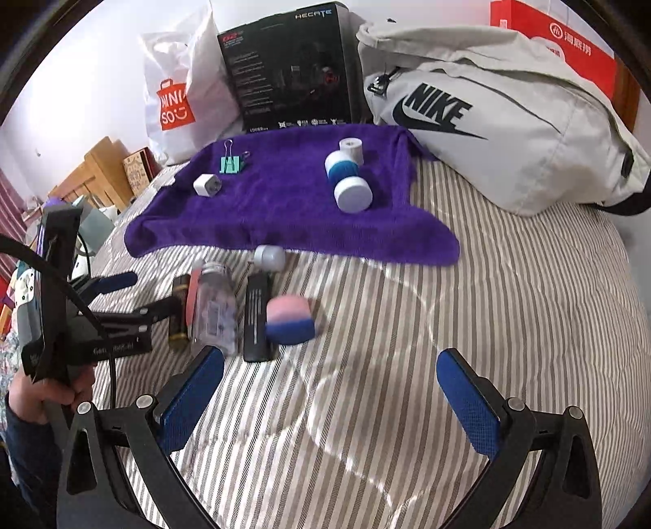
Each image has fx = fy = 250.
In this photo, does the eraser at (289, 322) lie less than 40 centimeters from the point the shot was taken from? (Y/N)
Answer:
Y
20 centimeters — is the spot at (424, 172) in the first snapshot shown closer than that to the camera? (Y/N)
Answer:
N
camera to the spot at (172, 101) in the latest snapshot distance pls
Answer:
28.9 centimeters
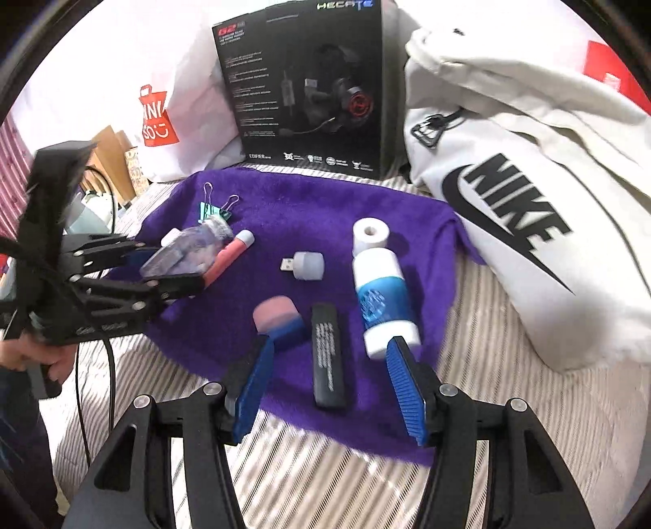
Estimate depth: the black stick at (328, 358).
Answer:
16.4 centimeters
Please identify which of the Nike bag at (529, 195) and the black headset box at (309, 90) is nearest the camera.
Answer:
the Nike bag
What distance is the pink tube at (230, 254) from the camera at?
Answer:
22.7 centimeters
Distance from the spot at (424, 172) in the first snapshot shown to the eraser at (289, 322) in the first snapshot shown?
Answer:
24.5 centimeters
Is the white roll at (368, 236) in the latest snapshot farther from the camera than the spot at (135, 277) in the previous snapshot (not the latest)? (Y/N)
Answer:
N
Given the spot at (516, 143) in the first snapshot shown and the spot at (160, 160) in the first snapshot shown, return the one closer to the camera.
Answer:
the spot at (516, 143) in the first snapshot shown
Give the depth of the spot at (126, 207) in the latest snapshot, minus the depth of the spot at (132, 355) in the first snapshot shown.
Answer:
35.5 centimeters
